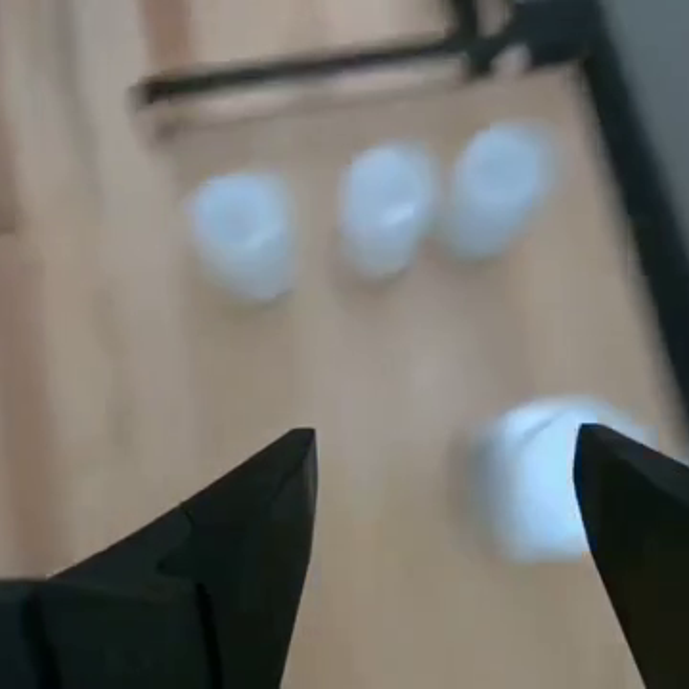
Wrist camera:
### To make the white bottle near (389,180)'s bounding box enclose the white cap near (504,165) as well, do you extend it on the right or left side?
Right.

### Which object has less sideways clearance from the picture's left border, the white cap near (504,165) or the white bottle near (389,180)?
The white bottle.

